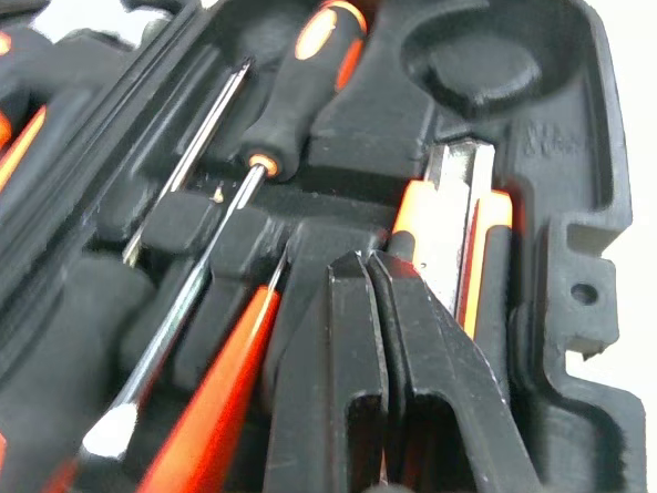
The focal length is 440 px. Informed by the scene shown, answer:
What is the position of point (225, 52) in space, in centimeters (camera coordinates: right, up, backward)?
(-3.8, 7.2, -16.1)

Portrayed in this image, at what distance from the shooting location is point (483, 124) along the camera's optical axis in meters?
0.13

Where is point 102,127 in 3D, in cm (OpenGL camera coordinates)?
(-6.9, 3.6, -13.3)

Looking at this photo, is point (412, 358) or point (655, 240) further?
point (655, 240)

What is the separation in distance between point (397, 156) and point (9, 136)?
134 millimetres

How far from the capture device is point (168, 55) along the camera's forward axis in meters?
0.15

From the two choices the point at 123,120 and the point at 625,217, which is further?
the point at 123,120

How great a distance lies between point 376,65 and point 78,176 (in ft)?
0.31

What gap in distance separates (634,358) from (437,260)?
52 mm

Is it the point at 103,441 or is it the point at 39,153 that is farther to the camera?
the point at 39,153

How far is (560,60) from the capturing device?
0.442ft

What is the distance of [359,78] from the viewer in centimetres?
13.6

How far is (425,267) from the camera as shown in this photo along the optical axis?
0.337 ft

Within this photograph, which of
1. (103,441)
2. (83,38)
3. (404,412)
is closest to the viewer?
(404,412)

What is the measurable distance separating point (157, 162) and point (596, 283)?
0.12 m

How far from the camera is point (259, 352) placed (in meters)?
0.10

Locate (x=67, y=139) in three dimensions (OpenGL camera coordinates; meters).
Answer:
(-0.079, 0.033, -0.131)

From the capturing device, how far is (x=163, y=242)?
0.11 m

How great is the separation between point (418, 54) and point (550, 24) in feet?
0.14

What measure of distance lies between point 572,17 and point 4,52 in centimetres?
19.9

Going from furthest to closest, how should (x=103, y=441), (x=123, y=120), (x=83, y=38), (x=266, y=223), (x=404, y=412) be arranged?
(x=83, y=38) → (x=123, y=120) → (x=266, y=223) → (x=103, y=441) → (x=404, y=412)

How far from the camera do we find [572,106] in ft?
0.39

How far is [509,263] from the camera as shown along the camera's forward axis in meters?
0.10
